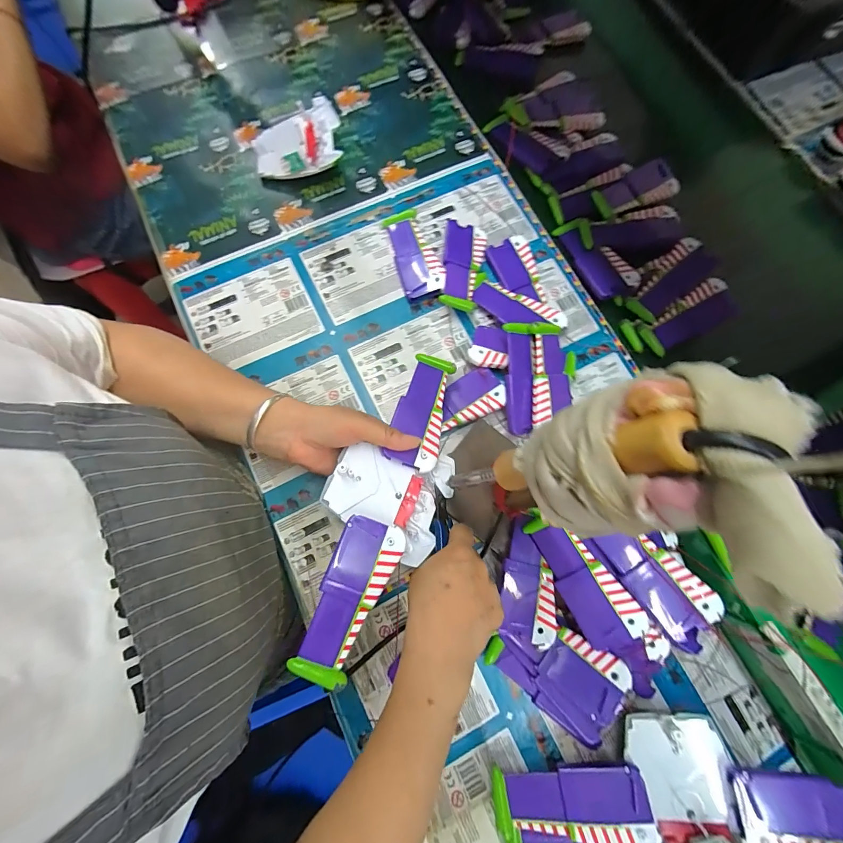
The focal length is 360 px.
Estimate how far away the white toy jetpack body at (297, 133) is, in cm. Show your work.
Edge pixels: (258, 173), (340, 119)
True span ≈ 12.7 cm
Span in the image = √((340 - 258)² + (173 - 119)²) = 98 px
Depth = focal length × true span / span in the image = 360 × 12.7 / 98 = 46.7 cm
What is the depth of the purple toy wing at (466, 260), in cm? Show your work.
Edge pixels: (467, 225), (457, 309)
True span ≈ 10.2 cm
Span in the image = √((467 - 457)² + (309 - 225)²) = 85 px
Depth = focal length × true span / span in the image = 360 × 10.2 / 85 = 43.2 cm
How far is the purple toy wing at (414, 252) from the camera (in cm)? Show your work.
Edge pixels: (402, 211), (429, 296)
True span ≈ 10.9 cm
Span in the image = √((429 - 402)² + (296 - 211)²) = 89 px
Depth = focal length × true span / span in the image = 360 × 10.9 / 89 = 44.1 cm
